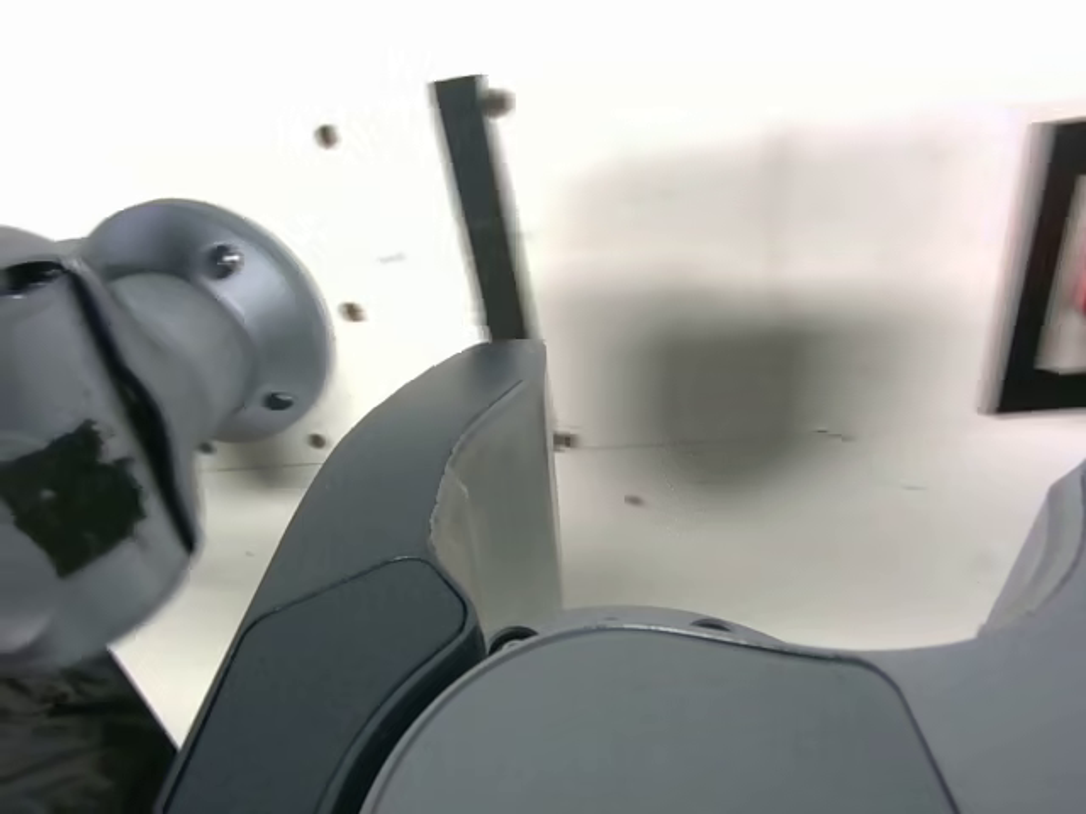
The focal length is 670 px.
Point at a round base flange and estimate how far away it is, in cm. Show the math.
Pixel: (194, 241)
Opposite edges: (148, 203), (305, 412)
Size in the image = sqrt((305 - 148)**2 + (412 - 203)**2) = 261 px
True size ~ 9.8 cm
Depth = focal length * true size / size in the image = 670 * 9.8 / 261 = 25.2 cm
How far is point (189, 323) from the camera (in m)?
0.23
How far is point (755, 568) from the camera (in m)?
0.31
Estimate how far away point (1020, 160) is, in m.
0.21
